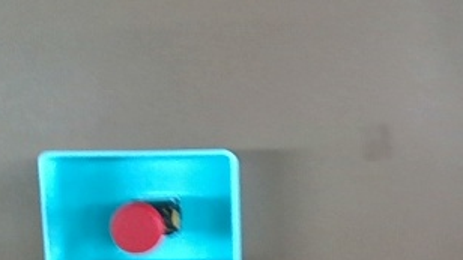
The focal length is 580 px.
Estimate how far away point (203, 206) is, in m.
0.500
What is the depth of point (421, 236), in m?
0.506
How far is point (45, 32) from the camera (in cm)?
48.0
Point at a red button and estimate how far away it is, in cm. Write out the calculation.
Pixel: (136, 221)
Edges: (118, 246), (155, 208)
Span in the image = √((155 - 118)² + (246 - 208)²) = 53 px
Real span ≈ 3.8 cm
Depth = focal length × real span / span in the image = 580 × 3.8 / 53 = 41.6 cm
